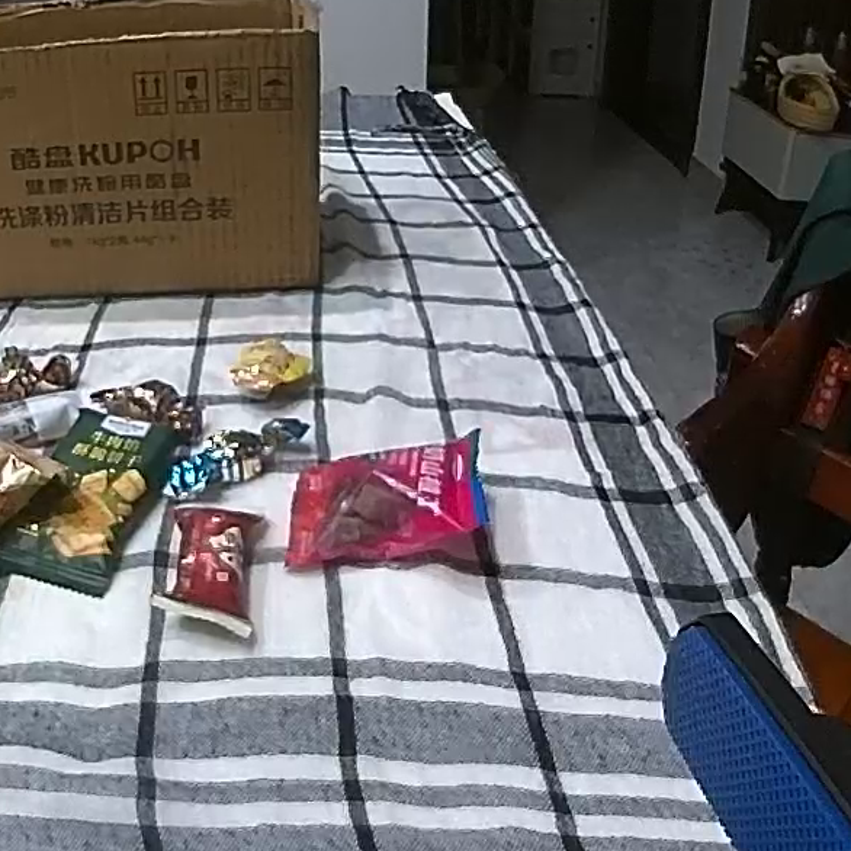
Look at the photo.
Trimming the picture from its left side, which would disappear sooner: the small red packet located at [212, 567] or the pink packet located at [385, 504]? the small red packet
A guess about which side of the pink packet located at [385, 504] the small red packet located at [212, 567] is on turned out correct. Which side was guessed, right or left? left
